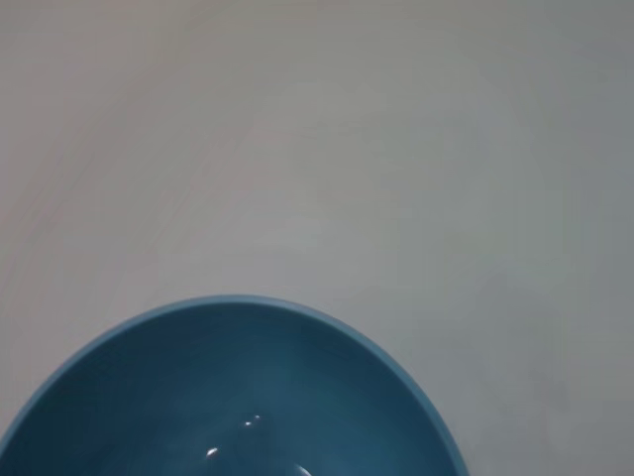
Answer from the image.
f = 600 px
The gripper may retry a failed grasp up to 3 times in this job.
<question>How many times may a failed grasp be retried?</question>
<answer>A failed grasp may be retried up to 3 times.</answer>
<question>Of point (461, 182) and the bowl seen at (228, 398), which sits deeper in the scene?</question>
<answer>point (461, 182)</answer>
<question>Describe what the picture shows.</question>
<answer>The picture looks down at a shiny blue bowl cut off by the bottom edge, with a plain greyish surface filling the rest of the view.</answer>
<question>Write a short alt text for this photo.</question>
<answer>A blue bowl, partly out of frame, on a plain pale surface.</answer>
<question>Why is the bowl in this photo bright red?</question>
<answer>The bowl isn't red; it is blue.</answer>
